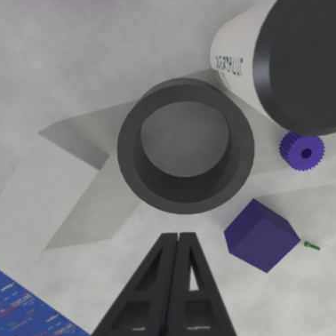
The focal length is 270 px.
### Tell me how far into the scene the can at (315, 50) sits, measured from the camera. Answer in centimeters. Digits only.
8.1

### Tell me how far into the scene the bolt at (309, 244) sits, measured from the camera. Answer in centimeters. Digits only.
26.8

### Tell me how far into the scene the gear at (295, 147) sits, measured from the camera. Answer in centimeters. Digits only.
21.0

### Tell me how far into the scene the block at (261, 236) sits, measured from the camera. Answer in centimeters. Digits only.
23.0

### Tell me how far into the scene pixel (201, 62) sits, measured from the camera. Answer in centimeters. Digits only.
20.9

